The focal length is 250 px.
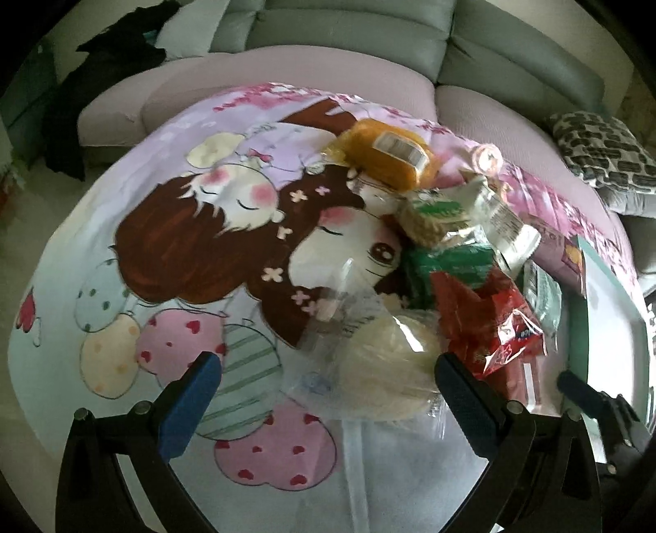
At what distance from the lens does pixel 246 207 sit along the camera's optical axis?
190 mm

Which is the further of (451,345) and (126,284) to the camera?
(126,284)

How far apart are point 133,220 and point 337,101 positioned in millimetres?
311

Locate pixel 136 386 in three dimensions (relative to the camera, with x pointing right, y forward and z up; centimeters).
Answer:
(-12.1, 11.6, -6.6)

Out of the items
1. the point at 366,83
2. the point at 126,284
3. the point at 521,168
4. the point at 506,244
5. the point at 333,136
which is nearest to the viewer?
the point at 126,284

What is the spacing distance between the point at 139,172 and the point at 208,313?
199 millimetres

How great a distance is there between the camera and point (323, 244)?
0.600 ft

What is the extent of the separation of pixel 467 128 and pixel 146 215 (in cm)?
54.4

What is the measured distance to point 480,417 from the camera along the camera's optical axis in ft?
0.21

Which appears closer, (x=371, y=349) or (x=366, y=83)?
(x=371, y=349)

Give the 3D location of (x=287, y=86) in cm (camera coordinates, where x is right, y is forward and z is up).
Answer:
(-6.8, 33.4, 33.6)

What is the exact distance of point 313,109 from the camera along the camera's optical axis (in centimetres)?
27.8

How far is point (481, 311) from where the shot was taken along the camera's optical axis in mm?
105

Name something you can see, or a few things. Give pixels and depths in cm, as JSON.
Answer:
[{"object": "cartoon blanket", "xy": [197, 254], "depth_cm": 16.4}]

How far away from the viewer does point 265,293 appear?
0.16 m

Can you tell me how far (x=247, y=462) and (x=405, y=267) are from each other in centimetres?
16.4

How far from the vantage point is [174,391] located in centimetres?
7.1

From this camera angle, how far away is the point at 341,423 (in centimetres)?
12.7
